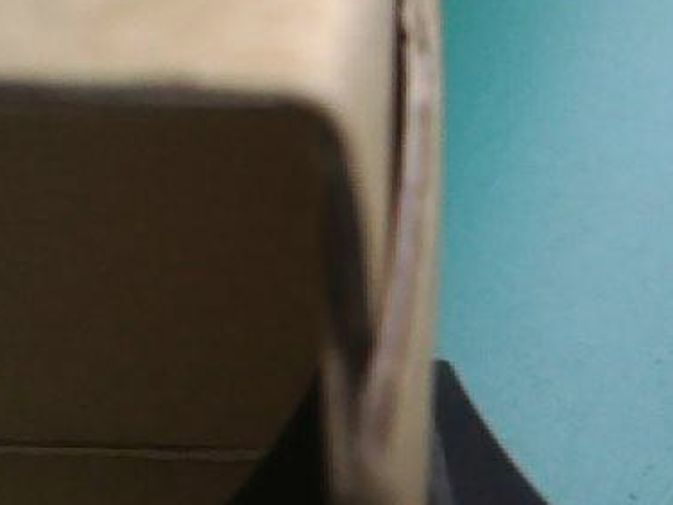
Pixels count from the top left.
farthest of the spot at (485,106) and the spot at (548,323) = the spot at (485,106)
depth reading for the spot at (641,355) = 25 cm
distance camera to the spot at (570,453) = 24 cm
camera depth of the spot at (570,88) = 31 cm
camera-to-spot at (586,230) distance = 27 cm
